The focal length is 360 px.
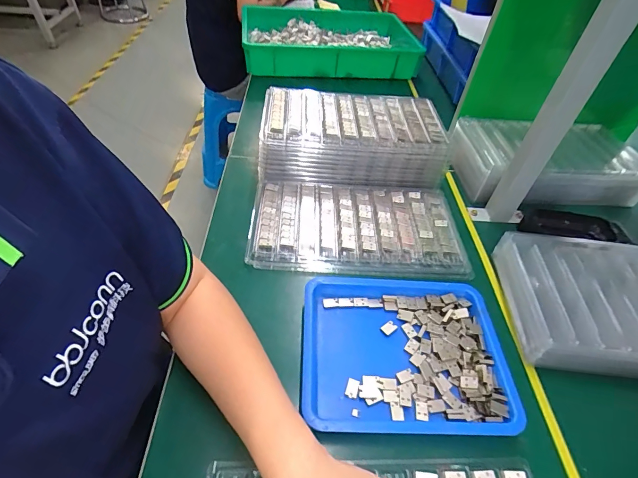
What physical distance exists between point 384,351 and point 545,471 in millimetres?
179

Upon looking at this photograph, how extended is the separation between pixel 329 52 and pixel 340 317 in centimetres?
70.6

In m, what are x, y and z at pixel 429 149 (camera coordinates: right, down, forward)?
(0.171, -0.140, 0.567)

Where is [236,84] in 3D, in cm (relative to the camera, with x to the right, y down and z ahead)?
(-30.8, -57.6, 135.4)

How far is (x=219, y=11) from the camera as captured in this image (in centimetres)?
122.5

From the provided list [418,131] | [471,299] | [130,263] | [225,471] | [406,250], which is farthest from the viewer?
[418,131]

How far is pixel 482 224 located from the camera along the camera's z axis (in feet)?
1.908

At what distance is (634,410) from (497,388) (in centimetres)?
20.0

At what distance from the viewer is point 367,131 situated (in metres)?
0.575

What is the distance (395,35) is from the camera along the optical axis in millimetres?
1028

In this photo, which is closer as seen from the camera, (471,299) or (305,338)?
(305,338)

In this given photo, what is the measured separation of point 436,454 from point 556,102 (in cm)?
41.6

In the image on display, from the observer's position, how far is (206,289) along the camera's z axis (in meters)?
0.370

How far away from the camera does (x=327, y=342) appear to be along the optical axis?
41.1cm

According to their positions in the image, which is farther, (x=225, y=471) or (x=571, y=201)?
(x=571, y=201)

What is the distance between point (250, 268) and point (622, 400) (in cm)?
47.4

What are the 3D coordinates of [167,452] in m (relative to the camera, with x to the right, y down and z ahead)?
(-0.139, 0.196, 0.334)

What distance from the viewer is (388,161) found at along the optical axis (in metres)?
0.570

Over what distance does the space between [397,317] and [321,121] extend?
1.091ft

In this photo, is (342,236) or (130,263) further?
(342,236)

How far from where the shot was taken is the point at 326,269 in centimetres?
48.5

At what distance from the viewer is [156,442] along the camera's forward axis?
13.26 inches

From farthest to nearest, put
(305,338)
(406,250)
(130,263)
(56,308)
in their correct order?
(406,250), (305,338), (130,263), (56,308)
